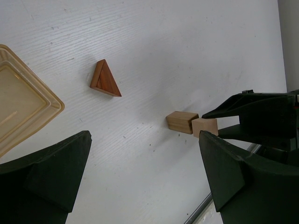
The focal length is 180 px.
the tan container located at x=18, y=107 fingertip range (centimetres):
18
